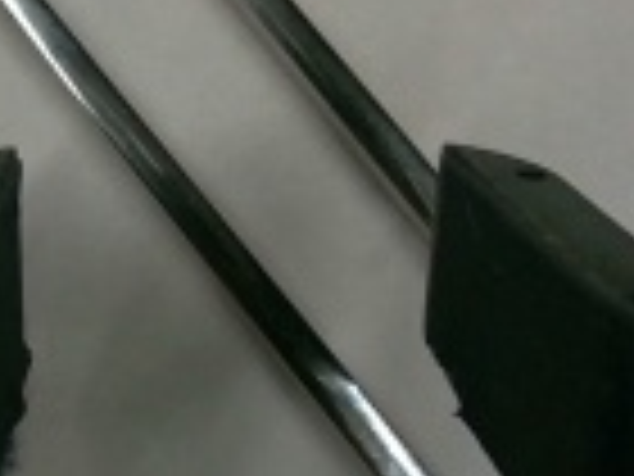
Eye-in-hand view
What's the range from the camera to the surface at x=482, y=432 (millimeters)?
roughly 96 millimeters
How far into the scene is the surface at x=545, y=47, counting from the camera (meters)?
roughly 0.132 meters
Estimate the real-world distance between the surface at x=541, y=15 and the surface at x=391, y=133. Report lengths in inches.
roughly 1.0 inches
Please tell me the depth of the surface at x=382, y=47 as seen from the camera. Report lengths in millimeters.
roughly 126 millimeters
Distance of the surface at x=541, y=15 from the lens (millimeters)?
roughly 132 millimeters
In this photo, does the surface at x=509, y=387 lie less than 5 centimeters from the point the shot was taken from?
no
